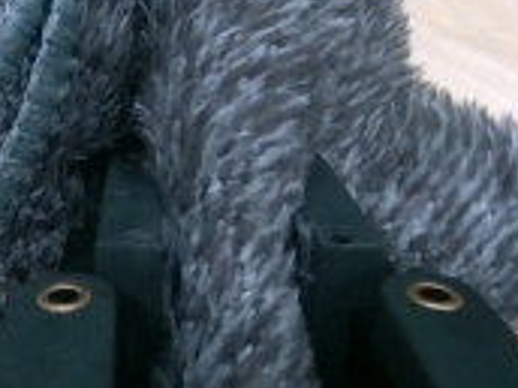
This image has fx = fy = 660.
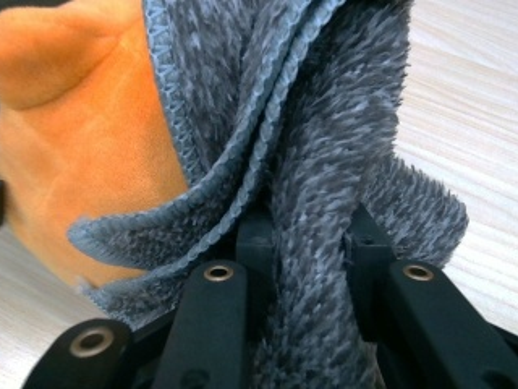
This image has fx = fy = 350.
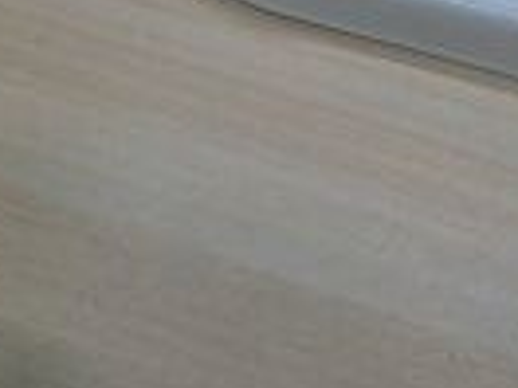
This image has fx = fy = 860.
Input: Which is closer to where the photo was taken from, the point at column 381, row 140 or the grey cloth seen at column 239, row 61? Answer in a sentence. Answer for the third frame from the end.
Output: I'd say the grey cloth seen at column 239, row 61.
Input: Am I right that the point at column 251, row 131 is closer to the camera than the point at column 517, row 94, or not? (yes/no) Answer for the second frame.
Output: Yes
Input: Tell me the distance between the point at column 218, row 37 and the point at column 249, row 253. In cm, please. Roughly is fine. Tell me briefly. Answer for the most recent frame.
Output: Around 4 centimetres.
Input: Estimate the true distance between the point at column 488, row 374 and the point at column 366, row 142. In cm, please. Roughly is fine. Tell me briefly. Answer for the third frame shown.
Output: ~4 centimetres
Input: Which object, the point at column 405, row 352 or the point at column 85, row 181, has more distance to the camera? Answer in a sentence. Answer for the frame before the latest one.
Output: The point at column 85, row 181 is the farther one.
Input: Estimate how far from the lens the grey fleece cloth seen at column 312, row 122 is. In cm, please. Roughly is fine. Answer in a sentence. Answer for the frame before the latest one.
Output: The depth is 8 centimetres.
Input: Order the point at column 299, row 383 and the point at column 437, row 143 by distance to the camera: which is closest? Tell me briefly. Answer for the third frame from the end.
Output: Looks like the point at column 299, row 383.
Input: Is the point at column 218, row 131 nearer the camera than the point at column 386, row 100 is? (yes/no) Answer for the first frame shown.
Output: Yes
